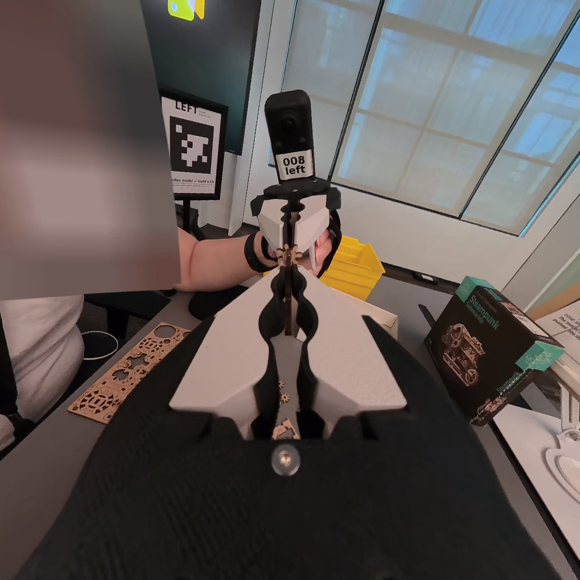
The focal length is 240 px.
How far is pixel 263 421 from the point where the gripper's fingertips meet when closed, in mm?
238

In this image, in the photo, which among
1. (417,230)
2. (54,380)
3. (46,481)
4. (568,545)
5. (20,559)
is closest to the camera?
(20,559)

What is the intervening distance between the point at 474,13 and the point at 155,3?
101.01 inches

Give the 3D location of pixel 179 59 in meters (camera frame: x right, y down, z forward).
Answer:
(-0.541, -1.128, 1.188)

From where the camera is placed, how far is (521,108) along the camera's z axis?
2.29 metres

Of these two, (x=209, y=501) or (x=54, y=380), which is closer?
(x=209, y=501)

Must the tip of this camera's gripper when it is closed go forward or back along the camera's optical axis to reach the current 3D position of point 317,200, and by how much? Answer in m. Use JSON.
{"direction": "forward", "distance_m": 0.074}

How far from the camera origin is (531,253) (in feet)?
9.30

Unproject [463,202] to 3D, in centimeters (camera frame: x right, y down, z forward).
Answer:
(194.0, -97.4, 272.0)

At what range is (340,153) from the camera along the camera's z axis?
8.675 ft

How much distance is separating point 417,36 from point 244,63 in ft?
6.65

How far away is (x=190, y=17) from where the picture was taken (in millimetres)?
1108

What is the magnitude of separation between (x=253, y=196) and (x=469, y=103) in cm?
230.9

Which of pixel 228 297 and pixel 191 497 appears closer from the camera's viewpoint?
pixel 191 497

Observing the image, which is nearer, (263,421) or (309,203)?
(309,203)

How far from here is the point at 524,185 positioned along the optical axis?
8.440 ft

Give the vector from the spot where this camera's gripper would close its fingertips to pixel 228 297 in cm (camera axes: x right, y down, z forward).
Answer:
(-12.0, 2.7, 32.9)

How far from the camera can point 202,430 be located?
5.9 centimetres

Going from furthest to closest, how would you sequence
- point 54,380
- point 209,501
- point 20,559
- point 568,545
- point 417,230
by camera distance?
point 417,230 > point 54,380 > point 568,545 > point 20,559 > point 209,501

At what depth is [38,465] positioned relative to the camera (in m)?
0.23

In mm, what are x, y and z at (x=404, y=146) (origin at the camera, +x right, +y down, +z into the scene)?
(1202, -1496, 2545)

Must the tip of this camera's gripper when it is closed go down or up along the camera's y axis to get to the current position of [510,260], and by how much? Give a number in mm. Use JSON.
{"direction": "up", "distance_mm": 341}

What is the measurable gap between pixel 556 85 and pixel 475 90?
2.194ft

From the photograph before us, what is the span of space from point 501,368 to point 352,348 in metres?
0.38

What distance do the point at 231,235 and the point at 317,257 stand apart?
269.3 centimetres

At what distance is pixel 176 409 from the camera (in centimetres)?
6.4

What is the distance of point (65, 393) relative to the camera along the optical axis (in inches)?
15.52
